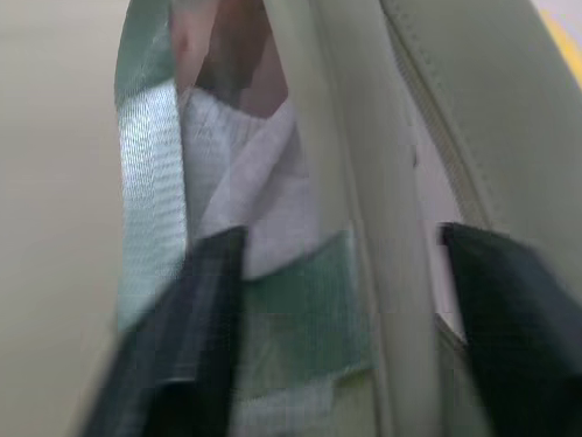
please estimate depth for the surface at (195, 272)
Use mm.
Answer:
73
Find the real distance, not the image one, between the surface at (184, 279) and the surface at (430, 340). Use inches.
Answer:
1.7
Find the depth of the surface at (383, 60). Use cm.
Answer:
9.3
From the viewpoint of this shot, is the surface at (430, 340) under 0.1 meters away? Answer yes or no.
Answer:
Yes
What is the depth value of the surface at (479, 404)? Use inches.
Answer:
3.0
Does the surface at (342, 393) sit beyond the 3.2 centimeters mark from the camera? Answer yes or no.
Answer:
Yes
